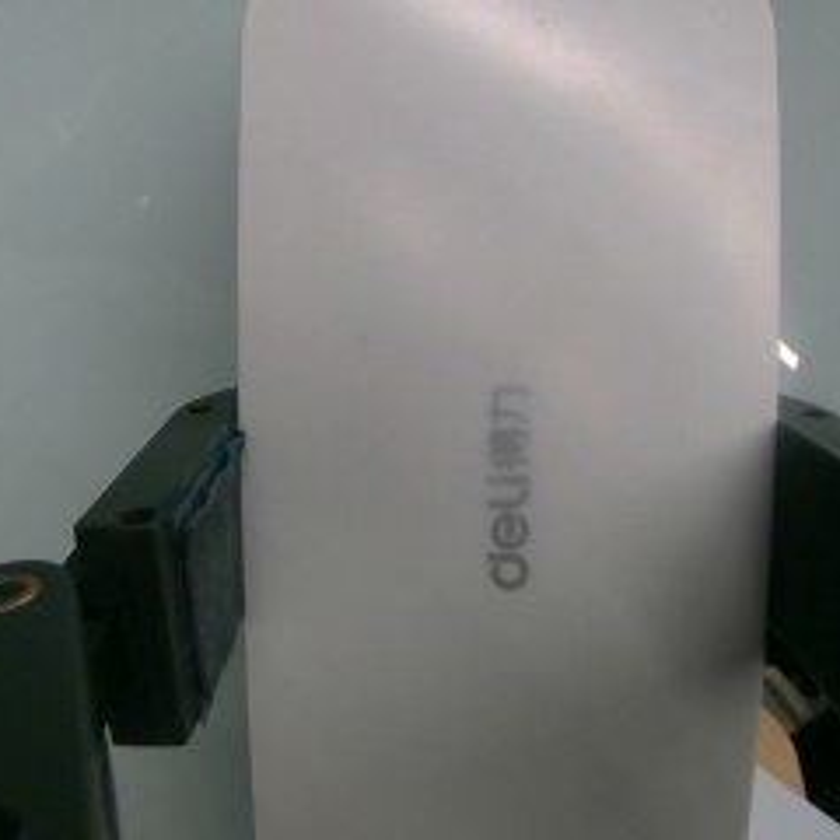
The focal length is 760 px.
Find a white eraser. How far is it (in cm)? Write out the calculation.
Position in the image: (505, 257)
Edge pixels: (243, 420), (771, 420)
Size in pixels = 771 - 243 = 528 px
True size ~ 6.2 cm
Distance = focal length * true size / size in pixels = 760 * 6.2 / 528 = 8.9 cm
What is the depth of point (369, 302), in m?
0.088
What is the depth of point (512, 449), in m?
0.088
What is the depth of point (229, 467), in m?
0.083
